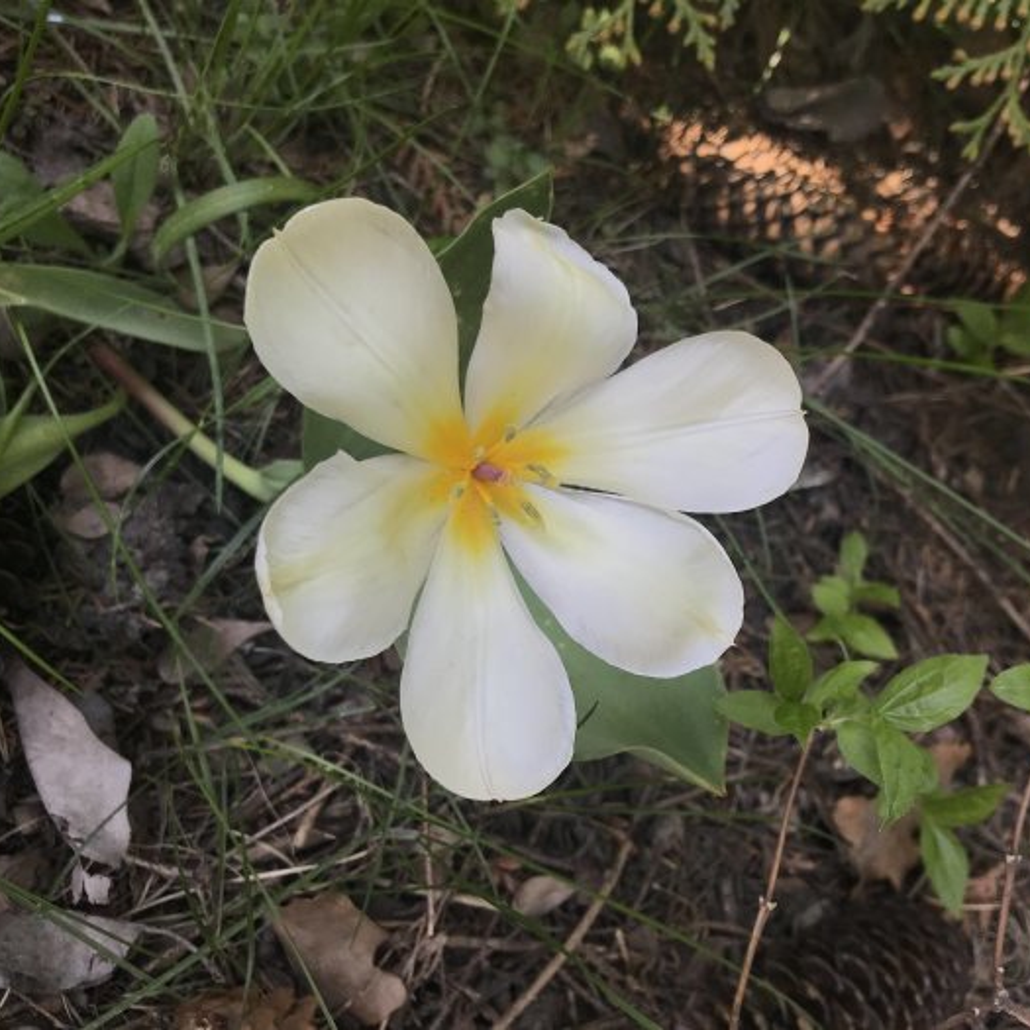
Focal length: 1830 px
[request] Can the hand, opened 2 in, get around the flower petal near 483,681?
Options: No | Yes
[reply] Yes
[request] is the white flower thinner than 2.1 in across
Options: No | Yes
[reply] No
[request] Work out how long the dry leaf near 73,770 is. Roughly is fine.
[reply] 2 in
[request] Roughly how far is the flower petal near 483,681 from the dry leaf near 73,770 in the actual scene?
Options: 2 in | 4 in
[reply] 4 in
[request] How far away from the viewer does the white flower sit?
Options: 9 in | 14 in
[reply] 14 in
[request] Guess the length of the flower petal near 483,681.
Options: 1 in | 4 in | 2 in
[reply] 2 in
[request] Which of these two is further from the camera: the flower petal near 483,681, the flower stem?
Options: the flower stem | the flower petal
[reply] the flower stem
